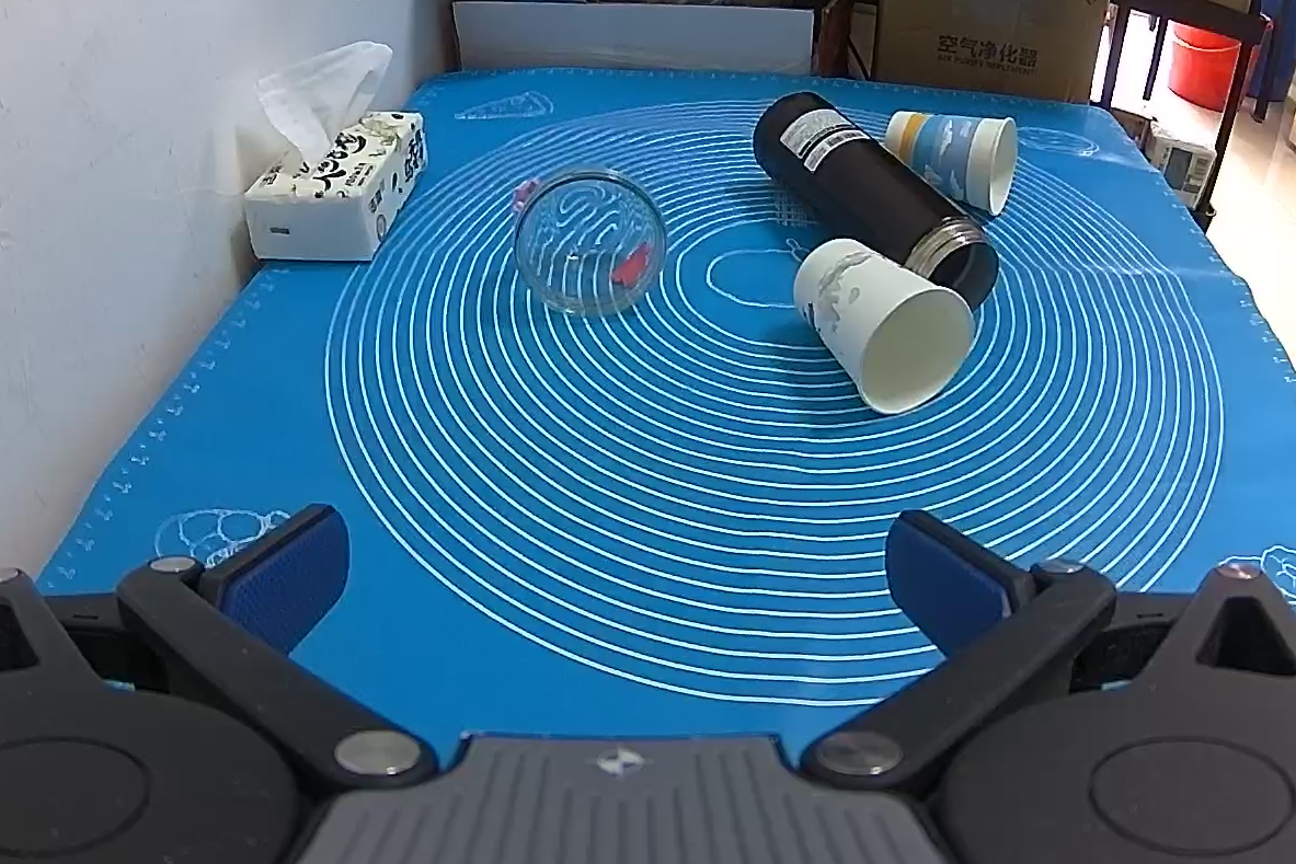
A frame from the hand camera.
<question>Is the white paper cup at (895, 329) small enough across to fit a 12 centimetres opening? Yes or no?</question>
<answer>yes</answer>
<question>how far away is the white paper cup at (895, 329) from the camera in this shot
Reply in plain English.</question>
<answer>The white paper cup at (895, 329) is at a depth of 35.9 centimetres.</answer>
<question>Range to the tissue box at (330, 209)? Reply in plain English.</question>
<answer>From where the picture was taken, the tissue box at (330, 209) is about 49.0 centimetres away.</answer>
<question>The white paper cup at (895, 329) — how long is it? Reply in plain English.</question>
<answer>The length of the white paper cup at (895, 329) is about 9.4 centimetres.</answer>
